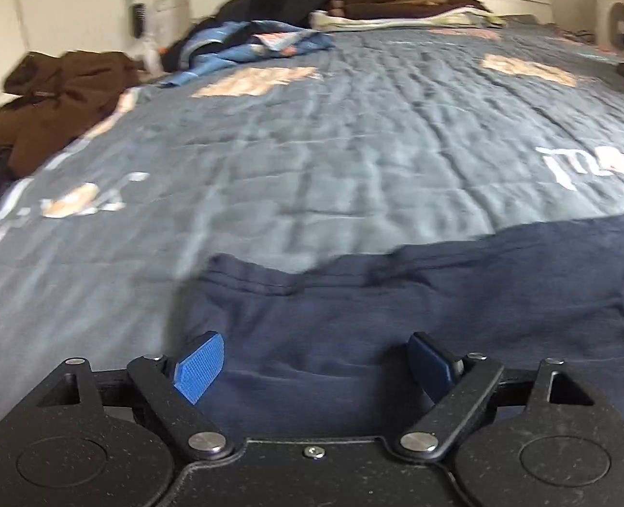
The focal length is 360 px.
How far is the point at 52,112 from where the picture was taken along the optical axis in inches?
26.85

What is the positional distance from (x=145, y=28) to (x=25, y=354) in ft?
6.155

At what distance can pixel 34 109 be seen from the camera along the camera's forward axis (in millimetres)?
713

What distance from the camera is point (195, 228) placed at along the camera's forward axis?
0.804 ft

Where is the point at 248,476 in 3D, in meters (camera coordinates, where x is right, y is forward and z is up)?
(-0.011, 0.055, -0.040)

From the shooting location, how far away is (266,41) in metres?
0.756

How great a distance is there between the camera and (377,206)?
0.239 meters

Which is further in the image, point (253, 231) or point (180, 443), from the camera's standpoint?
point (253, 231)

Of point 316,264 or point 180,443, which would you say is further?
point 316,264

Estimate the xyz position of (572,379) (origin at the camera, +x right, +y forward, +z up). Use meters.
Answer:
(0.074, 0.078, -0.036)

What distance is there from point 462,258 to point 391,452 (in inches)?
5.17

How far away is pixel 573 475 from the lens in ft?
0.142

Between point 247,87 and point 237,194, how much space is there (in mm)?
386

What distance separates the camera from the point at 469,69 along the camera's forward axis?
544 millimetres

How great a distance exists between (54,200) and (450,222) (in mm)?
399

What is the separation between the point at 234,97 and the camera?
0.518 metres

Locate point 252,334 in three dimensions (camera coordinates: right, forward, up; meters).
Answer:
(-0.027, 0.161, -0.037)

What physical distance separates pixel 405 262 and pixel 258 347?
8.3 centimetres

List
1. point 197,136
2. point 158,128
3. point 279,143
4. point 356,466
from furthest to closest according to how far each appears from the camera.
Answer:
1. point 158,128
2. point 197,136
3. point 279,143
4. point 356,466

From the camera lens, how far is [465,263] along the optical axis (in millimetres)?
170

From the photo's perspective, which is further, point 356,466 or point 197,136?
point 197,136

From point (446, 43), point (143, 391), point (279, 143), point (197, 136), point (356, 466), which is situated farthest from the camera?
point (446, 43)

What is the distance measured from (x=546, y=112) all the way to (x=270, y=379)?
1.475 ft
